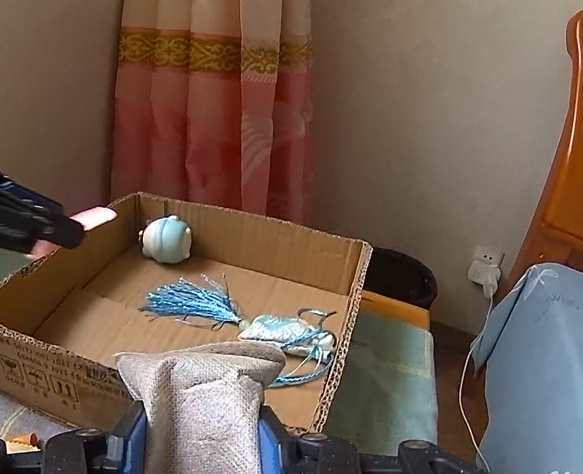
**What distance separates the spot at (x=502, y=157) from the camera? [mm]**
The camera is 1102mm from the spot at (x=502, y=157).

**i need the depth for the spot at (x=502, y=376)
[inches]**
It's 36.2in away.

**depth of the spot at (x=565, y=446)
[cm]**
The camera is 57.3cm from the spot at (x=565, y=446).

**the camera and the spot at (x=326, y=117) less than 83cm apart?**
no

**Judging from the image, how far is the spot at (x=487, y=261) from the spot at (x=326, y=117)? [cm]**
Estimated: 57.7cm.

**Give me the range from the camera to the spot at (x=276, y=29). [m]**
Estimated at 0.778m.

